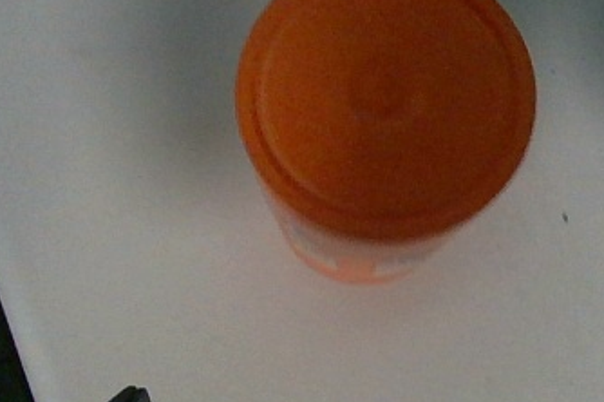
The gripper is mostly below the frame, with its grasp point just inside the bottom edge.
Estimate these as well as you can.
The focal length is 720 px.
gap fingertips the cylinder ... 41 millimeters
